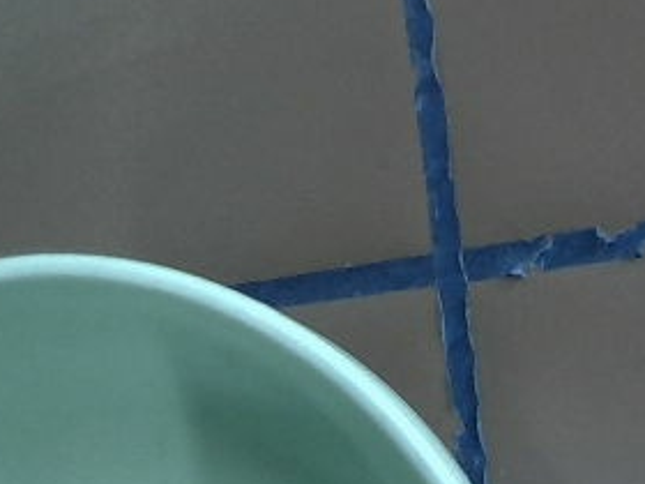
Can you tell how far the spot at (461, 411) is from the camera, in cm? The depth is 31.2 cm.
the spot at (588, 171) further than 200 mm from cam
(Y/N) Y
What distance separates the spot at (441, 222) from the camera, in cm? Its depth is about 31.8 cm.
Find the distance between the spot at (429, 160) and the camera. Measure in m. Close to 0.321 m.
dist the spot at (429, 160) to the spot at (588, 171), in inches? roughly 2.0 in
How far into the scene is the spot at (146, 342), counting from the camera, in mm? Approximately 201 mm.
